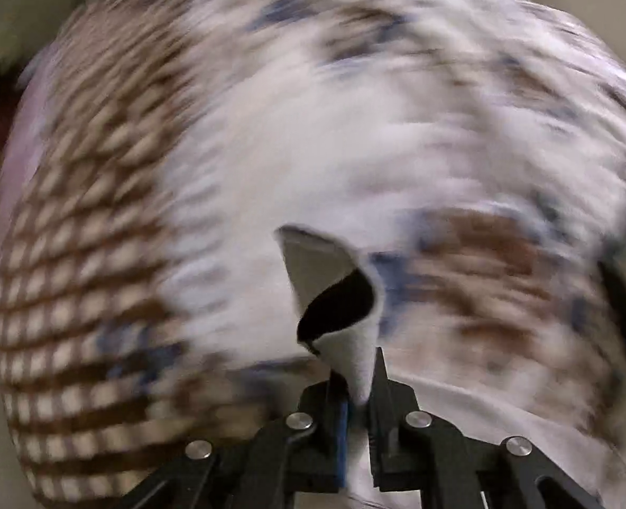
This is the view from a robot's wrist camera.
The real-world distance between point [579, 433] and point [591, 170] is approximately 36.2 centimetres.
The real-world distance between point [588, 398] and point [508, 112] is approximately 34.2 centimetres.
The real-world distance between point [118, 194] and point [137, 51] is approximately 21.6 centimetres.
